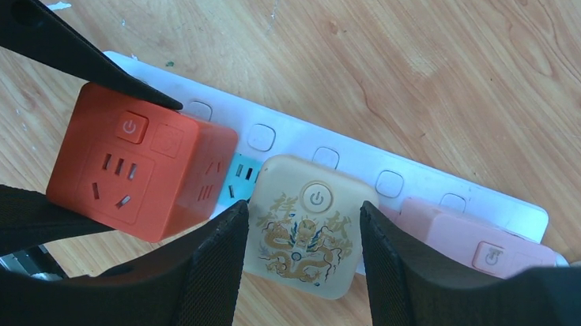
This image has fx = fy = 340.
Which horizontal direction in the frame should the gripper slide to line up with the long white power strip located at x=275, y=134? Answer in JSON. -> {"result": "left"}
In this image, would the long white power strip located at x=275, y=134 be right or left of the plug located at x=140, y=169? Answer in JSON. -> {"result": "right"}
